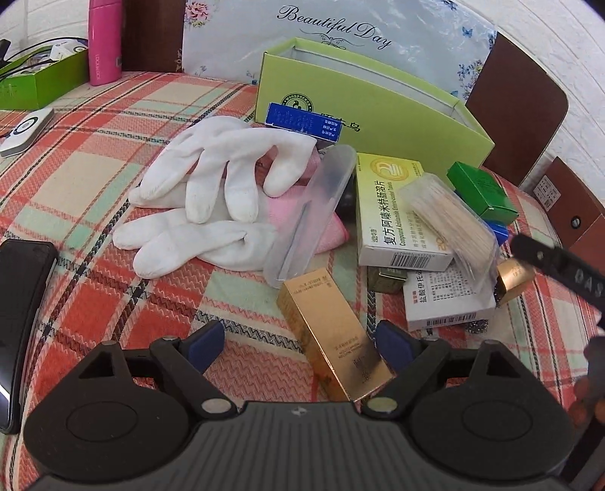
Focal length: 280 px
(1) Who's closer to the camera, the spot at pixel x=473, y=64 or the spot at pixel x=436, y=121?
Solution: spot at pixel x=436, y=121
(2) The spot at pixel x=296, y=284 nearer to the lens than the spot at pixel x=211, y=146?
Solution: yes
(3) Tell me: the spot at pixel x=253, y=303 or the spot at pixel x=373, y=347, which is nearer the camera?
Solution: spot at pixel x=373, y=347
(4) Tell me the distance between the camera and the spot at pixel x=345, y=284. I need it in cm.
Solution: 20.1
